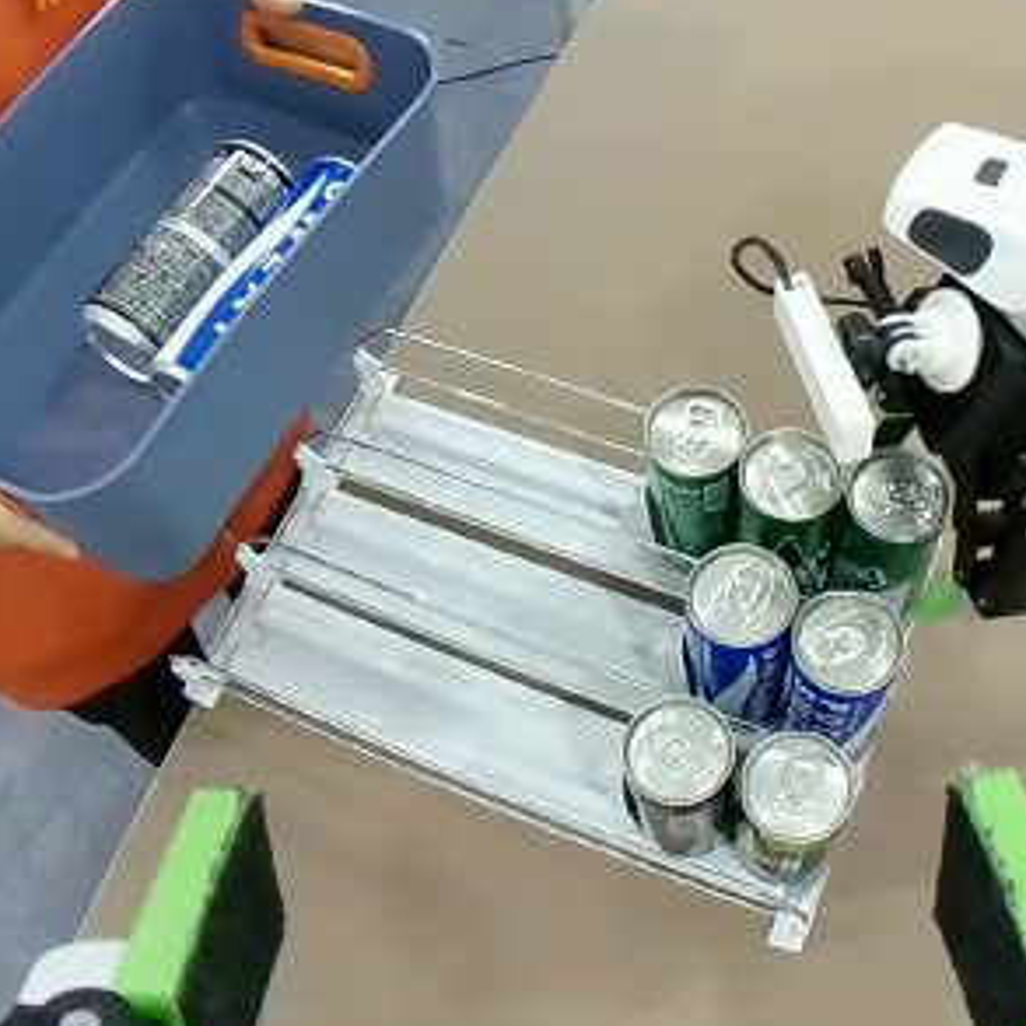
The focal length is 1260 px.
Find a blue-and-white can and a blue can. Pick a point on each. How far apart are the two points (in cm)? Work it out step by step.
Blue-and-white can: at (842, 632), depth ~ 55.7 cm
Blue can: at (740, 597), depth ~ 56.9 cm
Offset across the image ~ 4.8 cm
Depth offset = 56.9 - 55.7 = 1.2 cm
Straight-line distance = sqrt(offset across the image**2 + depth offset**2) = sqrt(4.8**2 + 1.2**2) = 4.9 cm
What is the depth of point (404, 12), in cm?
238.6
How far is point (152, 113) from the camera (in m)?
0.651
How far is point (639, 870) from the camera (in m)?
0.644
